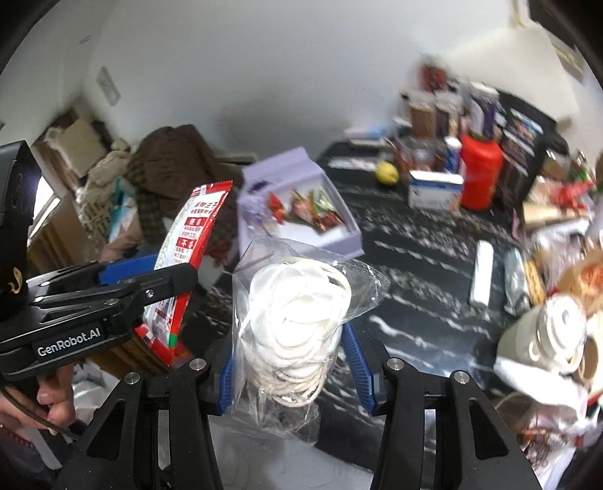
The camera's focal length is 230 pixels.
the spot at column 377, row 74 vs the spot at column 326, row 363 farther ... The spot at column 377, row 74.
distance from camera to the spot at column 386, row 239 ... 16.9 in.
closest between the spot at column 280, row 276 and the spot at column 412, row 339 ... The spot at column 280, row 276.
